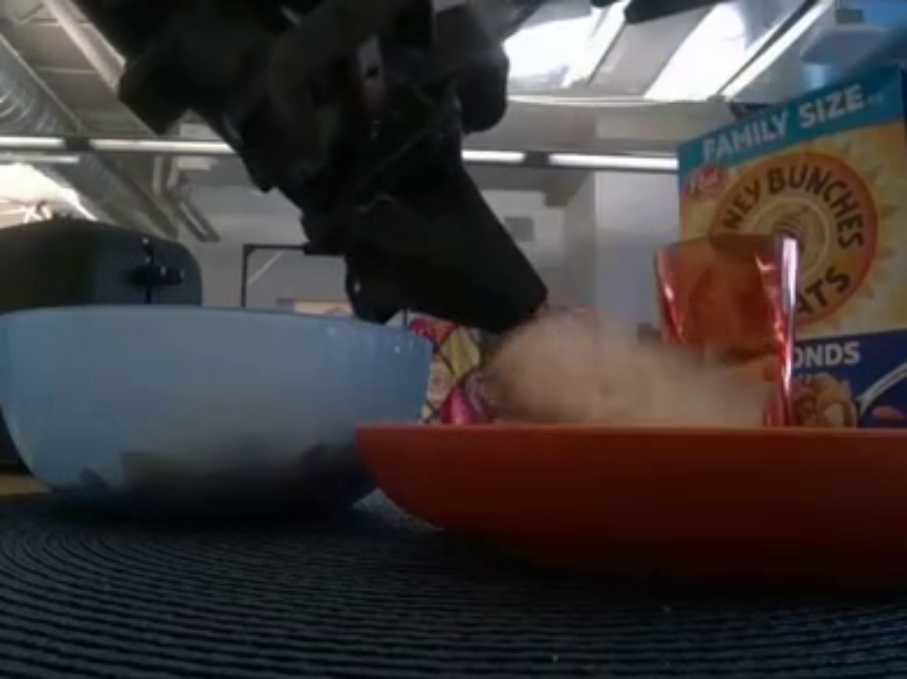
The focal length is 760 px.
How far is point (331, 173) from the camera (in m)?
0.298
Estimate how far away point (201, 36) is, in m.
0.321
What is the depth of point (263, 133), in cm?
30.7
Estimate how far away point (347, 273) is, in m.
0.363
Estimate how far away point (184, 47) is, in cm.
32.4
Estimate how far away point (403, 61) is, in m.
0.305
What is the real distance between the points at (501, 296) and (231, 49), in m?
0.155
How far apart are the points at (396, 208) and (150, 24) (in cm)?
17.0
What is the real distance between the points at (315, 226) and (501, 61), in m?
0.104
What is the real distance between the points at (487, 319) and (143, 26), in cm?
21.2
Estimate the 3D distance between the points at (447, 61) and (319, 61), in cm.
10.0
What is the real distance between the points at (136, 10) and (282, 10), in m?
0.065
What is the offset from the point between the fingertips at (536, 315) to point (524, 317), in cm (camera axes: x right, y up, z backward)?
-0.2, 0.0, -1.1
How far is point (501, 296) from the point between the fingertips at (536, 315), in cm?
2.0
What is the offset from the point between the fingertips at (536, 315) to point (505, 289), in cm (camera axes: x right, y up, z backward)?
-1.3, 0.8, 1.3
